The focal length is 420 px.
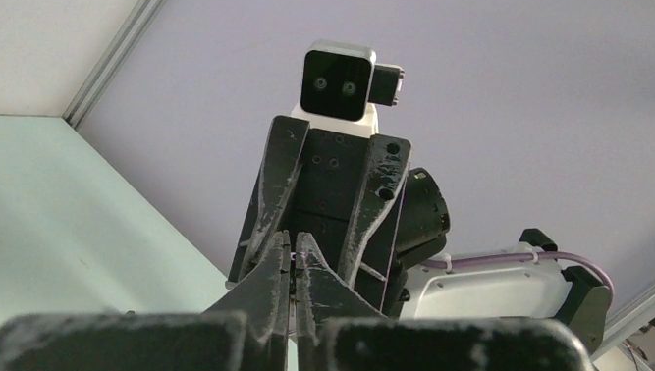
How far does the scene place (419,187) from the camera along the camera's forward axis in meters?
0.313

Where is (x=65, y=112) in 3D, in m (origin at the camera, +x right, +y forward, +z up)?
(-0.543, 0.838, 0.152)

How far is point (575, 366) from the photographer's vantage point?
1.30 inches

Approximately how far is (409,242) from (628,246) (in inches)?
24.88

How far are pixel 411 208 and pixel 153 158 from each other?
69.6 centimetres

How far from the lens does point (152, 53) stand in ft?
2.721

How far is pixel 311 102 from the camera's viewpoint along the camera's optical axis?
265 mm

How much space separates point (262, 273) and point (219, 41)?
2.594 ft

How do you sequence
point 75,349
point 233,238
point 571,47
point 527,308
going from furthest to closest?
point 233,238 > point 571,47 > point 527,308 > point 75,349

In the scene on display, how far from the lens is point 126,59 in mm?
838

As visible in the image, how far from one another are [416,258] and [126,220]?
1.837ft

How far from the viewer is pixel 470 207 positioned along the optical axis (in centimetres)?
77.8

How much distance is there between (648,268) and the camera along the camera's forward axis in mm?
751

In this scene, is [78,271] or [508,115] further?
[508,115]

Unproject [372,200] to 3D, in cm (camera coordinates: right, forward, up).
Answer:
(2.1, 20.3, -0.7)

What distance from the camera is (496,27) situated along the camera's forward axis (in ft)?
2.424

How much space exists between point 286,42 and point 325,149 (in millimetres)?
608

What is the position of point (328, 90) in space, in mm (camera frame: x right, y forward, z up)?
(0, 260, 58)

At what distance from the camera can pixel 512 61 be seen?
74.2 cm

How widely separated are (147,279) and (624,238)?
795mm

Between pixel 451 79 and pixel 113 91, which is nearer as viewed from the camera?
pixel 451 79

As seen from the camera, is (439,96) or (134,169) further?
(134,169)

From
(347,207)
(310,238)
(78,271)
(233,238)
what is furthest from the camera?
(233,238)
